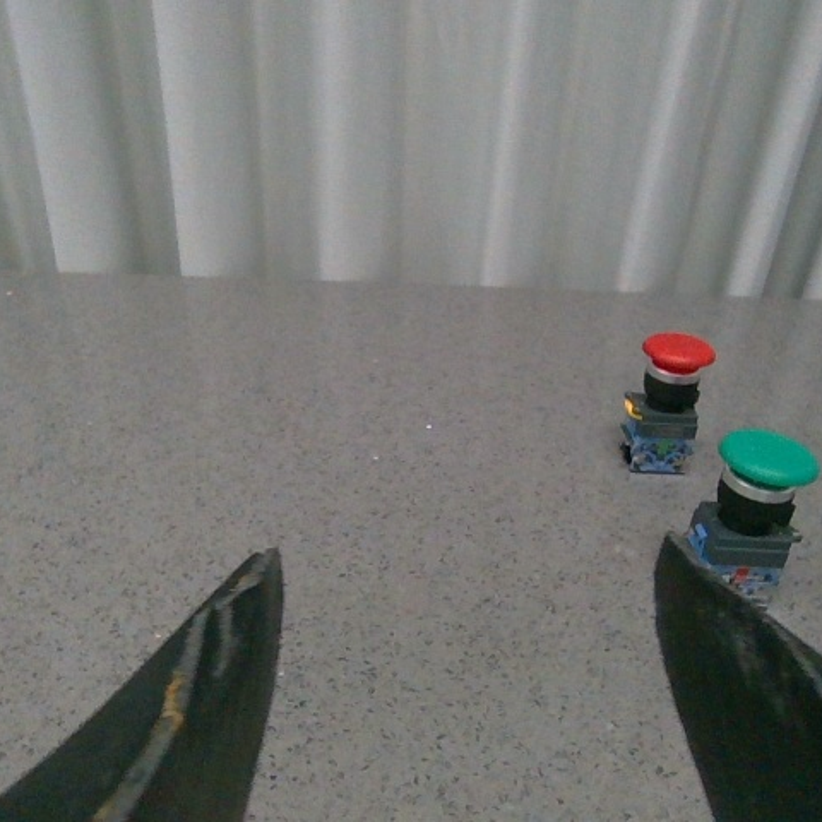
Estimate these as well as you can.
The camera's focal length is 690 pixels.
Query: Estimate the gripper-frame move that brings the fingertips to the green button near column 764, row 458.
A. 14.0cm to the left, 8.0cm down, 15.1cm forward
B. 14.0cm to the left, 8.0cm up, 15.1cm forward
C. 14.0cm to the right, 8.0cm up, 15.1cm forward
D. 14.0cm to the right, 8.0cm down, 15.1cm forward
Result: D.
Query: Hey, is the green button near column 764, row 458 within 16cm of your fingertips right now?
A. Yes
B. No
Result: B.
